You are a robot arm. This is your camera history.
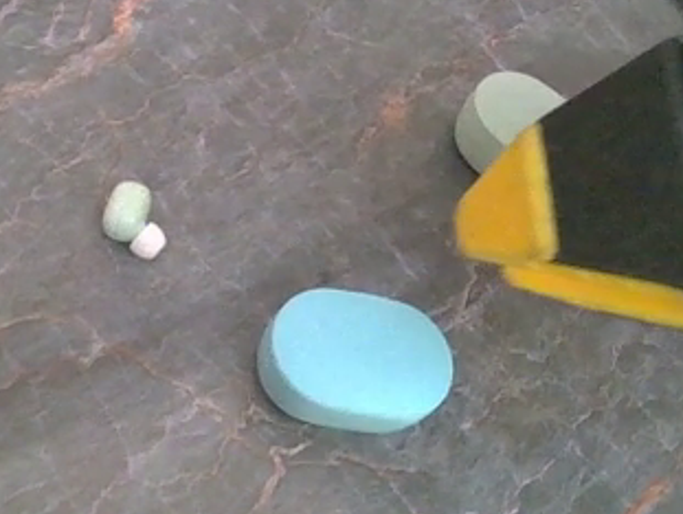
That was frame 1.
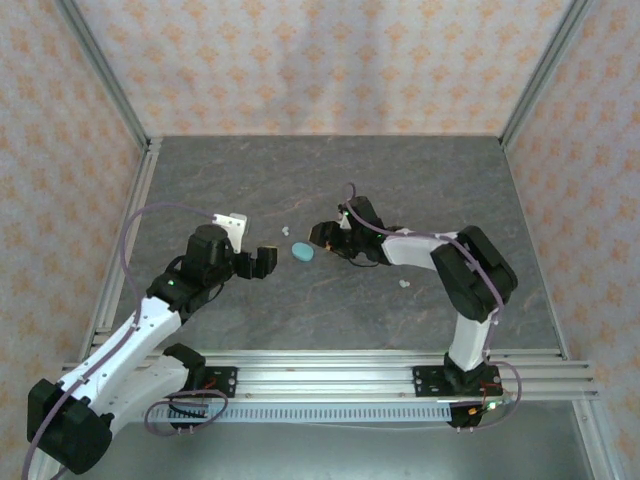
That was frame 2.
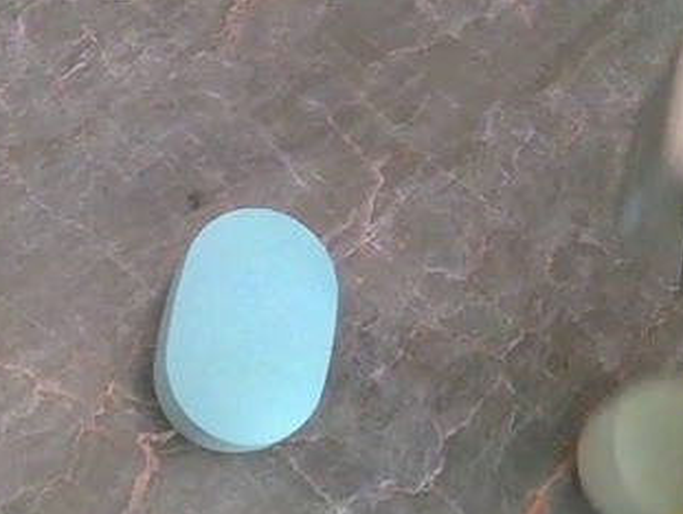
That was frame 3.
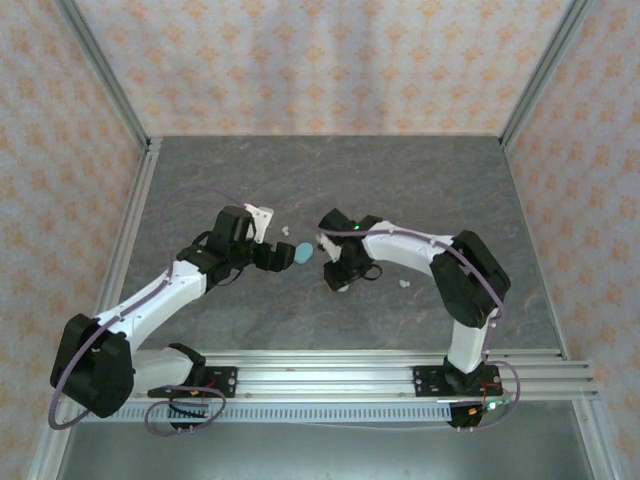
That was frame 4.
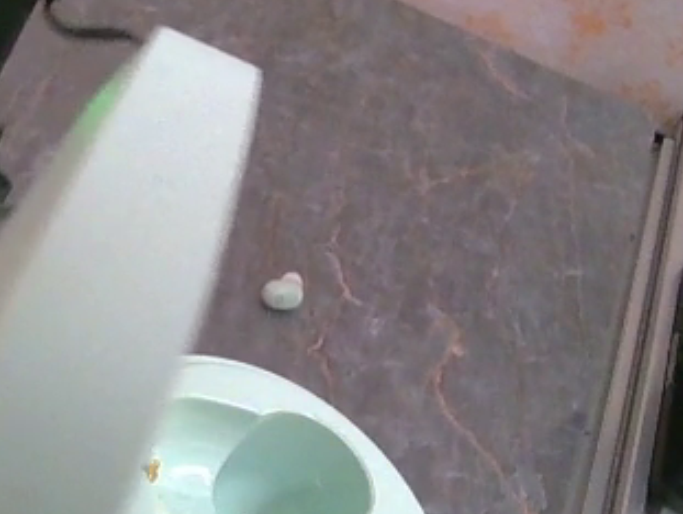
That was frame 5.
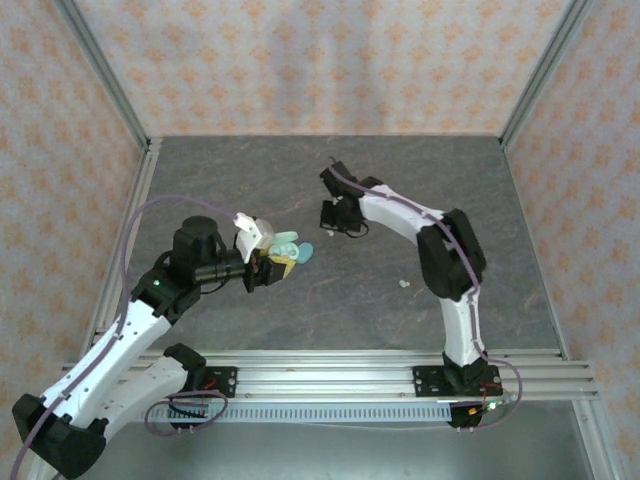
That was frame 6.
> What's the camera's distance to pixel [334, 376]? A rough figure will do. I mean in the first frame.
10 inches
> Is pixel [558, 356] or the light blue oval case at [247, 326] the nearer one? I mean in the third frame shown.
the light blue oval case at [247, 326]
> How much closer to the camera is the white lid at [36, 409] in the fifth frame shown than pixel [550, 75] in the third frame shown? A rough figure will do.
10 inches
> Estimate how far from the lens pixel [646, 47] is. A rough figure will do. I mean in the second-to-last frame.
29 inches
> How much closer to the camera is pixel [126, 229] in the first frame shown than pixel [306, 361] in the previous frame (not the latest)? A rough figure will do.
6 inches
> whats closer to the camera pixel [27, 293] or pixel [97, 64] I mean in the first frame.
pixel [27, 293]
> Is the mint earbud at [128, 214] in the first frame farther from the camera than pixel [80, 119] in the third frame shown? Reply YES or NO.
YES
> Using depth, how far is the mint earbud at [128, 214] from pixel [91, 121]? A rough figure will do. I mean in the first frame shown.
2 inches
